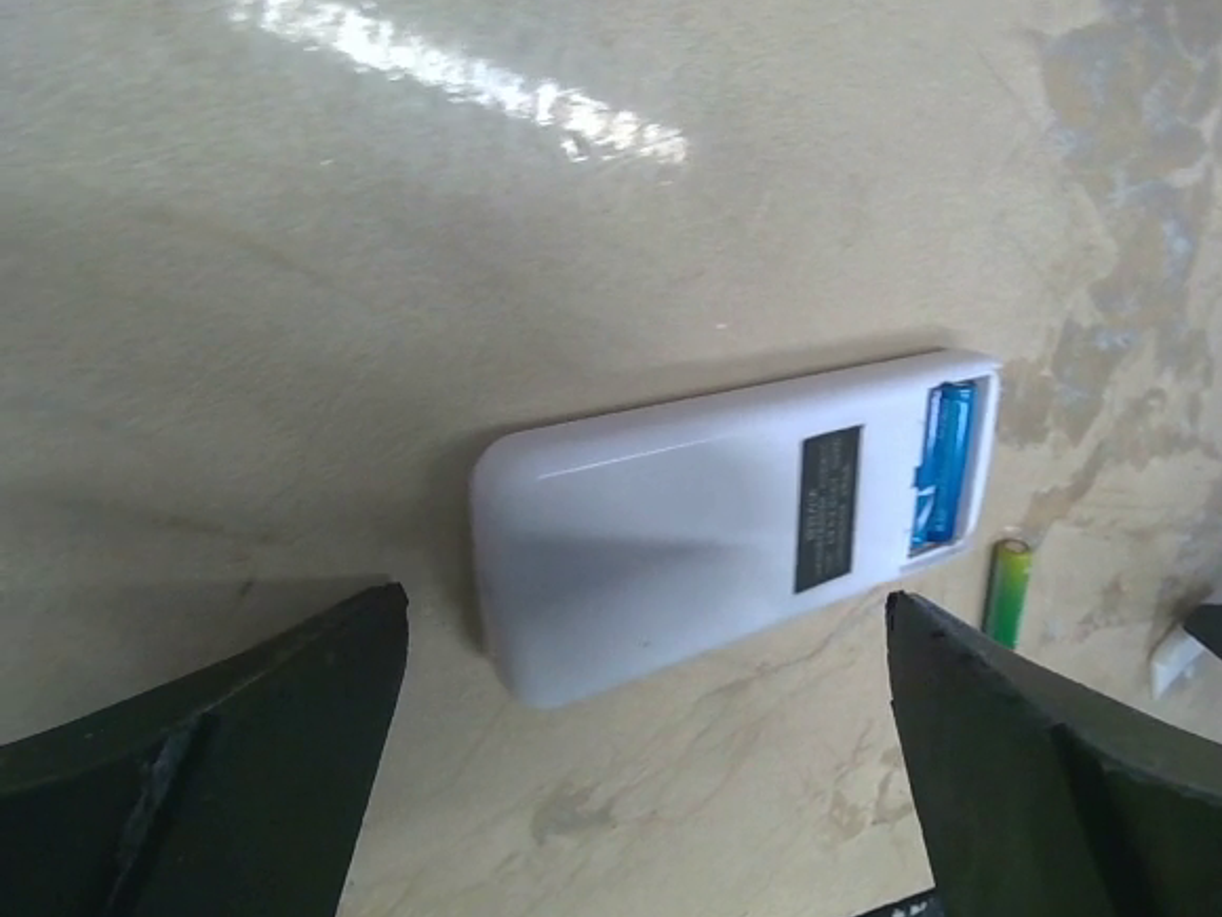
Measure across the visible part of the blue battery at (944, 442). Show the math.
True span ≈ 4.1 cm
Endpoints: (929, 547), (953, 384)
Span in pixels = √((953 - 929)² + (547 - 384)²) = 165 px
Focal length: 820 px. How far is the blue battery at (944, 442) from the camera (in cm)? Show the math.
Distance from the camera = focal length · true span / span in pixels = 820 · 4.1 / 165 = 20.4 cm
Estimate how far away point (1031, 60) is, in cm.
19.1
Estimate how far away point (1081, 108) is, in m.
0.21
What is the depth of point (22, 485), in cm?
11.4
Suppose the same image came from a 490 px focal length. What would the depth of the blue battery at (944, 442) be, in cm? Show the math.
Distance from the camera = focal length · true span / span in pixels = 490 · 4.1 / 165 = 12.2 cm
